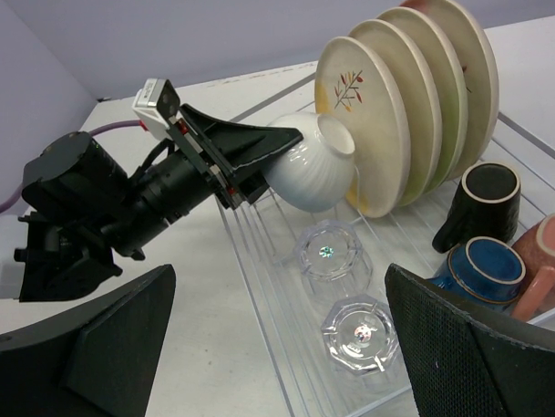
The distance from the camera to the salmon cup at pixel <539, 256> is 29cm.
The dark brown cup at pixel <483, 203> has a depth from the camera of 33cm.
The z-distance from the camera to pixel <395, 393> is 34cm.
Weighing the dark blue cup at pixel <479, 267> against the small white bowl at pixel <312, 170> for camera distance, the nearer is the dark blue cup.
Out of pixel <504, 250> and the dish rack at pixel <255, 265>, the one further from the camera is the dish rack at pixel <255, 265>.
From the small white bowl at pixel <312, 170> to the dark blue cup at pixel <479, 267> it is 17cm.
